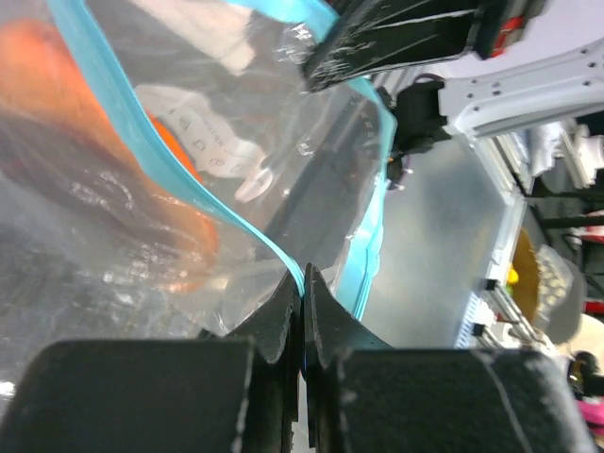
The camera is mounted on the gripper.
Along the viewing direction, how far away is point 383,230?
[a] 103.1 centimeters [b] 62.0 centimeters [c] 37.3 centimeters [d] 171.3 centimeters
b
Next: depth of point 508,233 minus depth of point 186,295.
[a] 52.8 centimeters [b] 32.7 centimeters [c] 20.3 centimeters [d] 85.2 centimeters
a
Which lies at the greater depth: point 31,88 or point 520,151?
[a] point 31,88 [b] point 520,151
b
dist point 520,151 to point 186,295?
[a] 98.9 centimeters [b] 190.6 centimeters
a
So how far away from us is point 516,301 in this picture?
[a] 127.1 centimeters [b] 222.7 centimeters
a
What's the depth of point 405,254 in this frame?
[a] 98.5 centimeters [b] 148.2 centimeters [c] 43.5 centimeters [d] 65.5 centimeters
d
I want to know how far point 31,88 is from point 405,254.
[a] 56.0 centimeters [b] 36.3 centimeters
a
